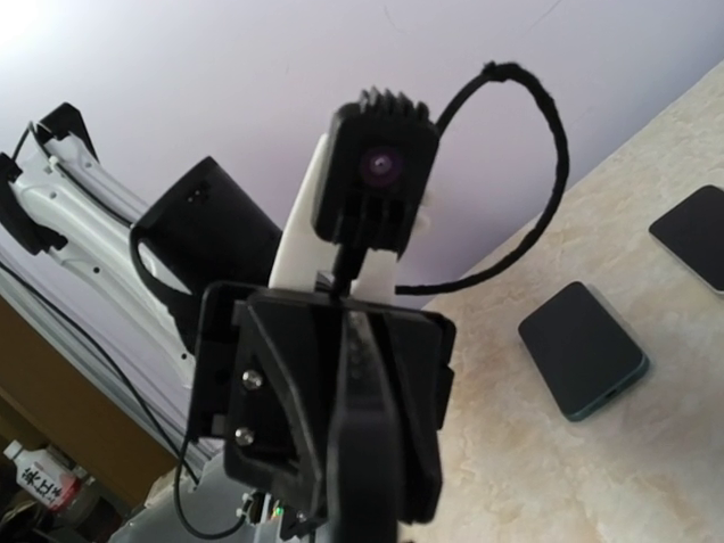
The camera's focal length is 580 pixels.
how far away is pixel <280, 356> from the camera in this shot
[a] 110 mm
[b] 172 mm
=> b
Which has the larger depth value, pixel <167, 144> or pixel <573, 238>?
[a] pixel <573, 238>
[b] pixel <167, 144>
=> b
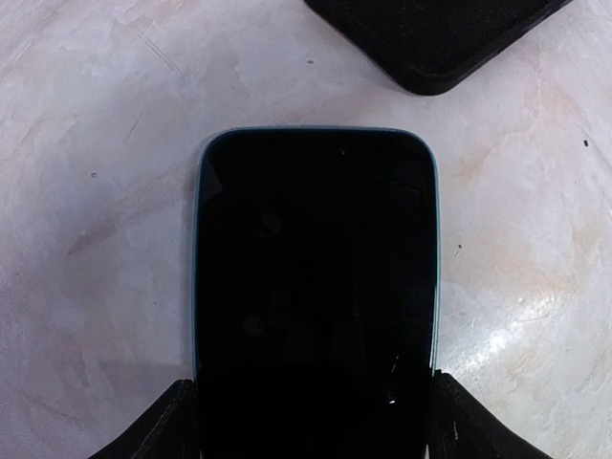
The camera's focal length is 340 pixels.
how far away is pixel <417, 78> from the camera in this shot
[a] 102 mm
[b] 72 mm
=> a
Which has the larger depth value, pixel <426, 187> or pixel <190, 33>?
[a] pixel <190, 33>
[b] pixel <426, 187>
=> a
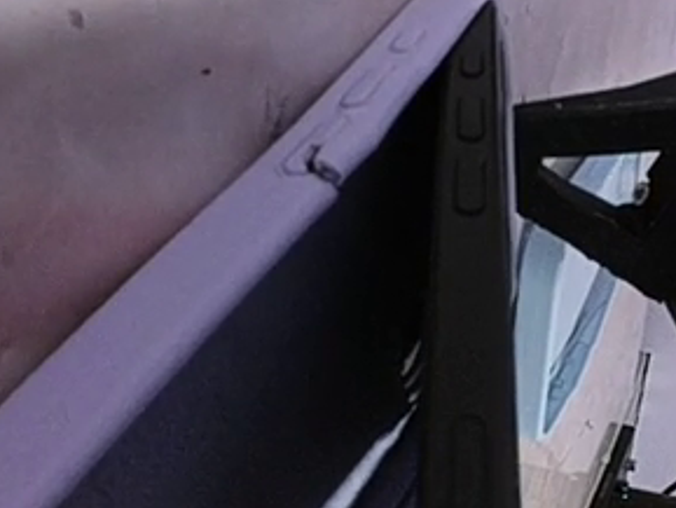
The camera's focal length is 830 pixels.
how far away is pixel <164, 232> from the camera in this shot
[a] 183 mm
[b] 384 mm
[c] 87 mm
[d] 42 mm
=> c
Which has the larger depth value, pixel <476, 129> or pixel <546, 127>?
[a] pixel <546, 127>
[b] pixel <476, 129>
=> a
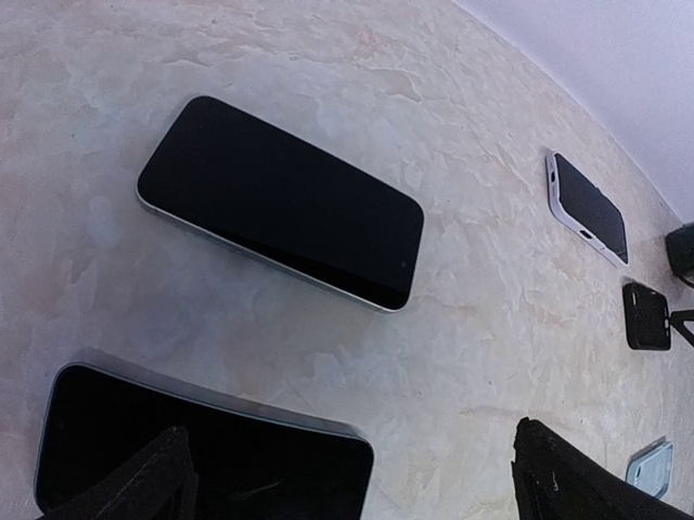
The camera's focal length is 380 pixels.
how far away is pixel <118, 317> from the camera in this shot
[a] 142 mm
[b] 68 mm
=> a
